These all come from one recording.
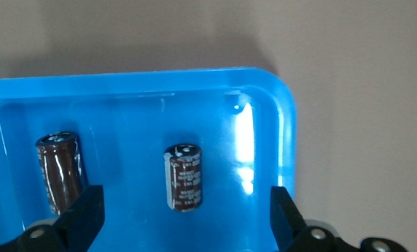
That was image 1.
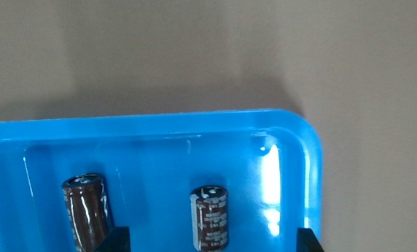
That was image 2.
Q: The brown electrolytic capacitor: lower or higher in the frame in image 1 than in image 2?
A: Higher.
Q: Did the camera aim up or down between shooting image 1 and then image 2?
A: Up.
